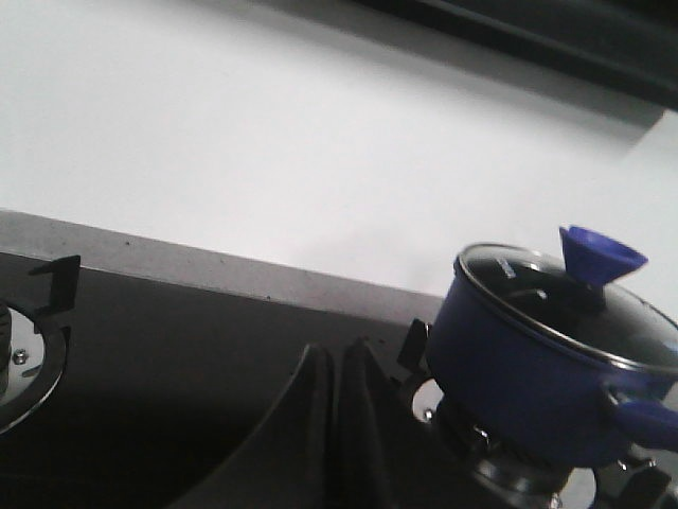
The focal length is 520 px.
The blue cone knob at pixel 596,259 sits 278mm from the gripper's fingertips.
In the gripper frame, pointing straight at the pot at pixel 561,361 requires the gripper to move down.
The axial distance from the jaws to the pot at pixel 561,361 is 162mm.
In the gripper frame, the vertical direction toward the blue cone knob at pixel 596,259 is down.
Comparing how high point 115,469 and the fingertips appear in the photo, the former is lower.
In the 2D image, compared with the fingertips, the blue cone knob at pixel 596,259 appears higher.
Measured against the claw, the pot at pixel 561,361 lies right.
